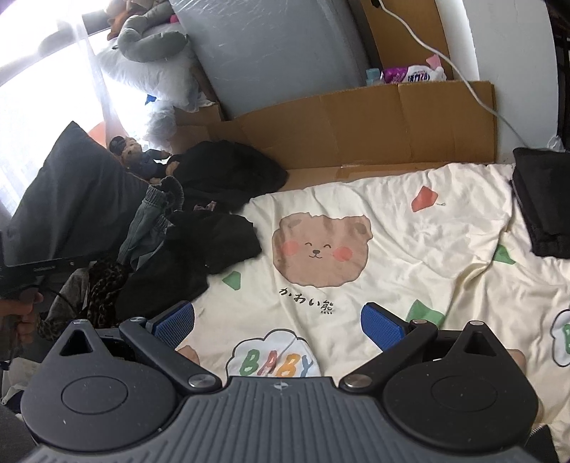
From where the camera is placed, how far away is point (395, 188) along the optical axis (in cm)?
55.7

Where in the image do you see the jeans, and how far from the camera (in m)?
(146, 224), 0.627 m

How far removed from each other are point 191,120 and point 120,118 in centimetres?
30.1

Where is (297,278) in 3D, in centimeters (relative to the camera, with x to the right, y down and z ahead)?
(2.5, 6.5, 48.4)

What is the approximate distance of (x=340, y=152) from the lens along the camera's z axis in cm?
71.6

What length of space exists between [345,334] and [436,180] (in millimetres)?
400

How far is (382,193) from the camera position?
0.562 meters

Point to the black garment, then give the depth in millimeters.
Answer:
(200, 246), 558 millimeters

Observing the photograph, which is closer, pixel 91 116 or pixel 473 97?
pixel 473 97

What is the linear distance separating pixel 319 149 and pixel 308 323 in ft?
1.726

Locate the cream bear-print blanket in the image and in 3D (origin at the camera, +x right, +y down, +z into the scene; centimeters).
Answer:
(374,221), at (18.2, -4.3, 50.8)

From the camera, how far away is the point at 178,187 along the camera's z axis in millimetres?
730

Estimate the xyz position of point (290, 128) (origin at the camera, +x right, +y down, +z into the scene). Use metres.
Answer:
(0.022, -0.337, 0.731)

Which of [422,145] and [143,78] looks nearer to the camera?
[422,145]

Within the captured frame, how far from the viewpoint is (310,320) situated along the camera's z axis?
0.410m

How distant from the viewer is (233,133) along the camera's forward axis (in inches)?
32.44

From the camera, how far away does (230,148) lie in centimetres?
82.0

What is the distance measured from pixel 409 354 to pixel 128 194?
0.853 metres

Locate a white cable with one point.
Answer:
(473,92)

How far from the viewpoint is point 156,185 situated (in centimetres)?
66.7

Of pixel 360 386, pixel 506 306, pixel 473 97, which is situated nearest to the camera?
pixel 360 386
